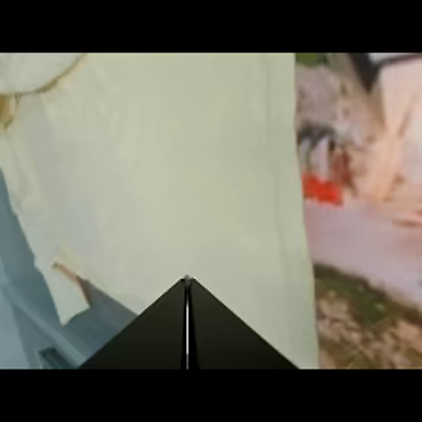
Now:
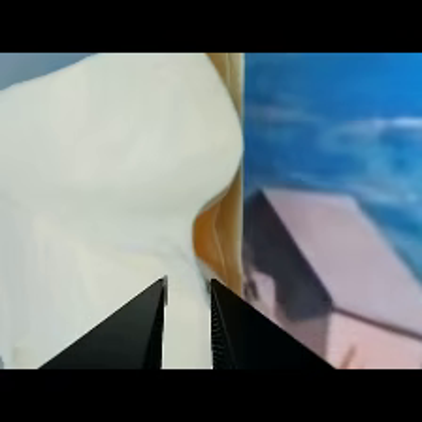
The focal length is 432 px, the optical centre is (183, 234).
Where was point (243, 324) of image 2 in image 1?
on the gripper
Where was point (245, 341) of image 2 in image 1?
on the gripper
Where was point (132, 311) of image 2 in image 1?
on the gripper
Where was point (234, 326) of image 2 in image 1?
on the gripper
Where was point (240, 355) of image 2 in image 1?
on the gripper
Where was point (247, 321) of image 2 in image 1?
on the gripper
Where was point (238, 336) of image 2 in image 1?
on the gripper
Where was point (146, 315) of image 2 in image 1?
on the gripper
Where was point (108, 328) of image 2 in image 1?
on the gripper
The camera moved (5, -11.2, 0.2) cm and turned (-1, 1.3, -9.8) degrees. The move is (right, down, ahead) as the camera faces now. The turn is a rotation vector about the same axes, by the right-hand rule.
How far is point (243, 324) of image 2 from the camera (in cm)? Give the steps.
In image 1: it moves with the camera, so can't triangulate
Depth by eye ≈ 15.0 cm
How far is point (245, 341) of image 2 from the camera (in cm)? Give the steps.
In image 1: it moves with the camera, so can't triangulate
Depth by eye ≈ 13.8 cm
